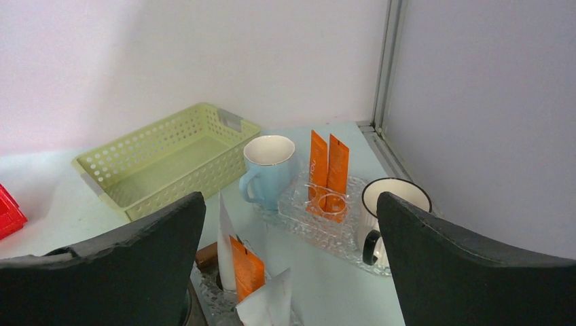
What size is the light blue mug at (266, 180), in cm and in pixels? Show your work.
True span ≈ 12.1 cm
Edge pixels: (263, 207), (272, 135)
Span in the image = √((272 - 263)² + (207 - 135)²) = 73 px
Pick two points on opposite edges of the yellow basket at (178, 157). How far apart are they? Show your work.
True span ≈ 29.7 cm
Edge pixels: (98, 195), (258, 126)
Span in the image = √((258 - 98)² + (195 - 126)²) = 174 px
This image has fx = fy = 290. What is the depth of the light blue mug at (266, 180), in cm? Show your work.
Depth = focal length × true span / span in the image = 290 × 12.1 / 73 = 48.1 cm
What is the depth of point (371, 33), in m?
0.649
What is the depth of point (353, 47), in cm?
66.2
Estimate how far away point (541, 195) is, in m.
0.343
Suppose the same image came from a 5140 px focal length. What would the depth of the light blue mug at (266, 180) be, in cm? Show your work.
Depth = focal length × true span / span in the image = 5140 × 12.1 / 73 = 852.0 cm
